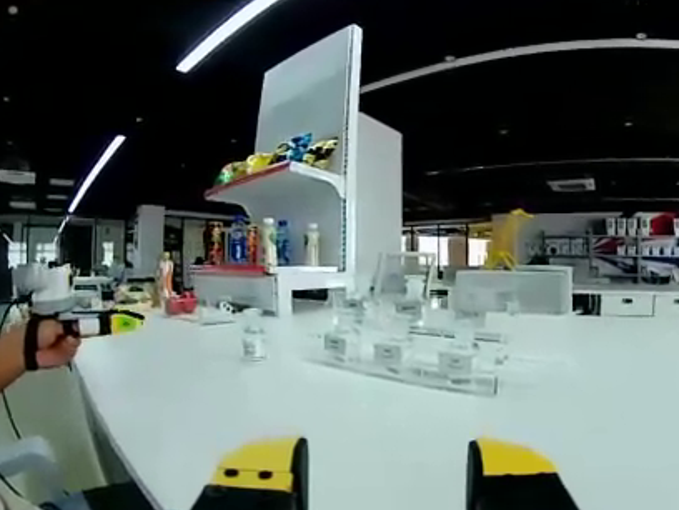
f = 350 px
### Quick one: depth of the rack seen at (x=410, y=347)?
50.5 centimetres

### What depth would a depth sensor at the camera report for pixel (x=290, y=167)?
122.3 centimetres

### I want to know how far pixel (x=448, y=209) is from the camera.
544.8 centimetres

### Which one is more in the foreground, pixel (x=212, y=214) or pixel (x=606, y=439)?
pixel (x=606, y=439)

### Pixel (x=551, y=375) closer than pixel (x=332, y=464)? (yes/no)
no

### How far away from the viewer does pixel (x=376, y=357) sit?
53.0 centimetres

### How far is the rack seen at (x=410, y=347) to pixel (x=448, y=209)?
528.4 centimetres

